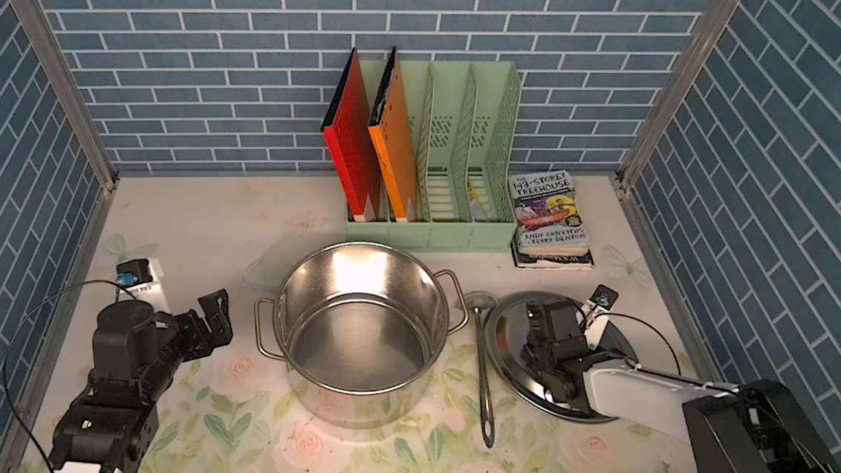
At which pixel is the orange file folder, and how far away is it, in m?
(388, 123), 0.905 m
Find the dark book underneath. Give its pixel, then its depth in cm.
(585, 258), 106.8 cm
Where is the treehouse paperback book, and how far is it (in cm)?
(549, 223), 108.9 cm
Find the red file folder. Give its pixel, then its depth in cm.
(346, 126), 90.2 cm
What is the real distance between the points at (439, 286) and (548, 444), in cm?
30.5
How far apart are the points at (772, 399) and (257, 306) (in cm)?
61.2
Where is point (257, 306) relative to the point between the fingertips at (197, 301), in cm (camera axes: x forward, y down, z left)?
3.9, 1.2, -7.9
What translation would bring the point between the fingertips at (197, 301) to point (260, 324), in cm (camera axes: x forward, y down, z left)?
1.9, 3.6, -8.7
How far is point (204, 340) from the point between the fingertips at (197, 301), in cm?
11.0
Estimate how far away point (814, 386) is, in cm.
78.1
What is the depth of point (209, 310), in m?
0.693
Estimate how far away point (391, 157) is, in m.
0.923
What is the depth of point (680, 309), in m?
1.075
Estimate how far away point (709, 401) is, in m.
0.486
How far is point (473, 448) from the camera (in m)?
0.854
